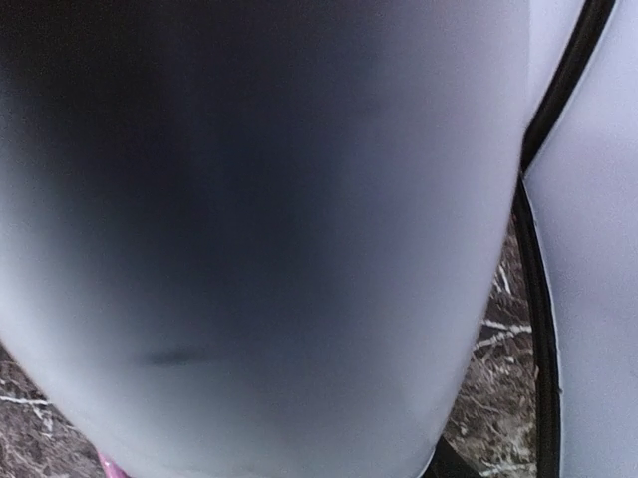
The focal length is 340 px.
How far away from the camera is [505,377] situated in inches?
13.39

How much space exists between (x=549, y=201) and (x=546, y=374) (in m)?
0.277

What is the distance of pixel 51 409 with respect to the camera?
0.327m

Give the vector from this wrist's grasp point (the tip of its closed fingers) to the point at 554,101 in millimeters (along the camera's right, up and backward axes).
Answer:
(378, 266, -311)

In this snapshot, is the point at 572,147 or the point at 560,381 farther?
the point at 572,147

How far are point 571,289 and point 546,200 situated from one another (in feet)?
0.535

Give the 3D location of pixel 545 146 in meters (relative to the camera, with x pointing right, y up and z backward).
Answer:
(0.403, 0.158, -0.473)

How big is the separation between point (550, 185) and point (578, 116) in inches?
5.05

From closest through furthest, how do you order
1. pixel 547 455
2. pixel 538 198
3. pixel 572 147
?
pixel 547 455
pixel 572 147
pixel 538 198

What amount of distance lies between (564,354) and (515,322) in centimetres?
11.3

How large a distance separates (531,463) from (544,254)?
325 millimetres

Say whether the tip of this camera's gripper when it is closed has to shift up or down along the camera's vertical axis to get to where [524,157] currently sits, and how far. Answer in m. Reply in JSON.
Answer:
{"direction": "up", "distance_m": 0.199}

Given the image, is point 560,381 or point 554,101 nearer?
point 560,381

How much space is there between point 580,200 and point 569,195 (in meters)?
0.031

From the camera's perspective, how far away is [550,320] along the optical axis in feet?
1.337

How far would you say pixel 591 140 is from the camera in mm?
345

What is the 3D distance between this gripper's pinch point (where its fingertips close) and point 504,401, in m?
0.354

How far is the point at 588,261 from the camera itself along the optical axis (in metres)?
0.350

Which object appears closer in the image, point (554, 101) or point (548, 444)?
point (548, 444)

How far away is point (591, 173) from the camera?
1.148 feet

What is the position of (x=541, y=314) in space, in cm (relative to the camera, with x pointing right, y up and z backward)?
(32.3, -10.4, -39.3)

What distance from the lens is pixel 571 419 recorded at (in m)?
0.318

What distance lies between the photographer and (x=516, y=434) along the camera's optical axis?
0.303 m

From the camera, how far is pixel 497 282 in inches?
15.94

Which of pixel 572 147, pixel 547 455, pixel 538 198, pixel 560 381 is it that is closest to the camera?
pixel 547 455

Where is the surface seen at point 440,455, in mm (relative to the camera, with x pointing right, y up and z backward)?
(28, -46, -59)

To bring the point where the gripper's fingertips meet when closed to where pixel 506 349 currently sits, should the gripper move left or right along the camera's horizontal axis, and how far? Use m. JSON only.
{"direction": "right", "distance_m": 0.242}
